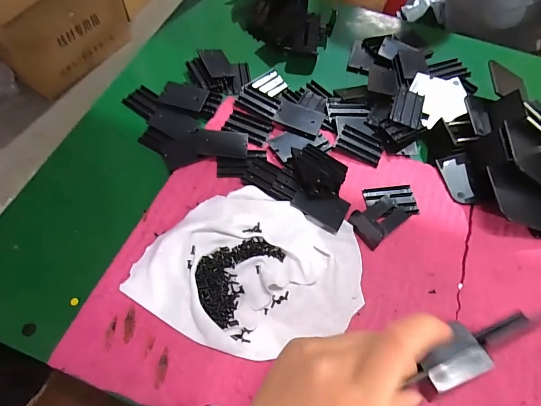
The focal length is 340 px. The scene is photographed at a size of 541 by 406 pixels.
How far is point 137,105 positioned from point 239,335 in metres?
0.295

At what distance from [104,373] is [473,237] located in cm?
37.2

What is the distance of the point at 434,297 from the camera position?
12.79 inches

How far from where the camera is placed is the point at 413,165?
395 millimetres

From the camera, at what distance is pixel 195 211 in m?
0.346

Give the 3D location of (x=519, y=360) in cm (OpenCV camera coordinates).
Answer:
(22.3, 14.1, 30.7)

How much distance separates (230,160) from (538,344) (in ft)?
1.127

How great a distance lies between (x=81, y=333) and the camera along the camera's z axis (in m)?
0.297

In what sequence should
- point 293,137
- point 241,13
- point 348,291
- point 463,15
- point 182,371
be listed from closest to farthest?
point 182,371
point 348,291
point 293,137
point 241,13
point 463,15

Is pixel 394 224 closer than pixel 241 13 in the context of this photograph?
Yes

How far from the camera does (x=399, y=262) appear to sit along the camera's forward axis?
1.121ft

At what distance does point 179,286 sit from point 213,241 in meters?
0.052

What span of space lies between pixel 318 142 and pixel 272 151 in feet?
0.181

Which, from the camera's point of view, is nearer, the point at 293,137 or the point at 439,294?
the point at 439,294

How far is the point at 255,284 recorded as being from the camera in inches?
12.60

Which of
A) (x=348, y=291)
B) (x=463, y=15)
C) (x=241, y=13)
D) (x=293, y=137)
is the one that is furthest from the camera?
(x=463, y=15)

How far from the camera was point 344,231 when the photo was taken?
34.8 centimetres

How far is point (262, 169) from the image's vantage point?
36.9 centimetres

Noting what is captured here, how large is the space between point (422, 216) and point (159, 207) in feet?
0.908

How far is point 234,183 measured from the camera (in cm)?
37.0

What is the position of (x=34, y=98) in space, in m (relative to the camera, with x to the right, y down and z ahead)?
(-0.952, -0.423, 1.383)

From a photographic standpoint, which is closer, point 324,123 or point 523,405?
point 523,405

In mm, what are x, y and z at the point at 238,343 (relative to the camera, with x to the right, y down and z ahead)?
(-27, 122, 296)
